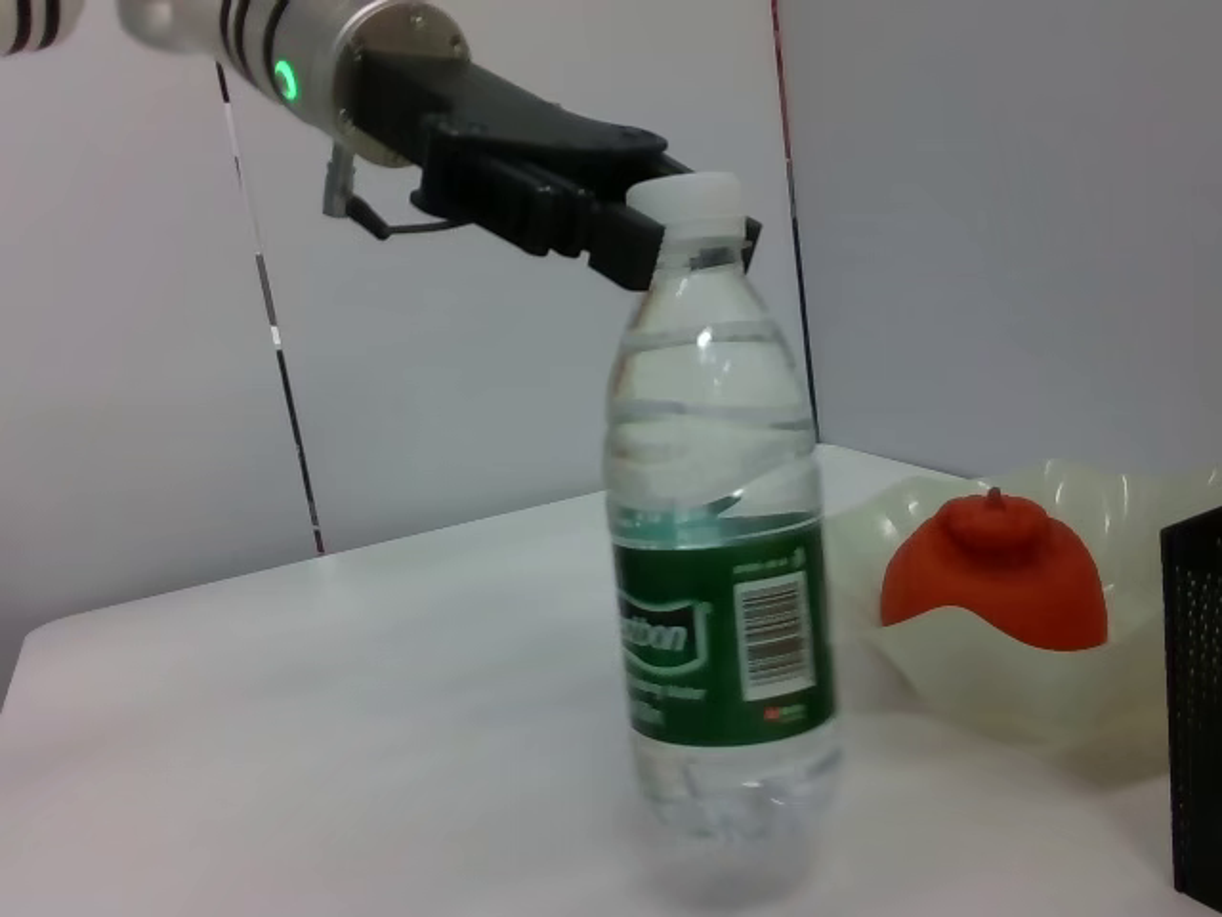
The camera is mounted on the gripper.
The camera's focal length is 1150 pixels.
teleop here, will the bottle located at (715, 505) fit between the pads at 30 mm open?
no
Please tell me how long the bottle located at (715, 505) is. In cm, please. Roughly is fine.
20 cm or so.
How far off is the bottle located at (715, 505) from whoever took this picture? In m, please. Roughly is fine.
Approximately 0.33 m.
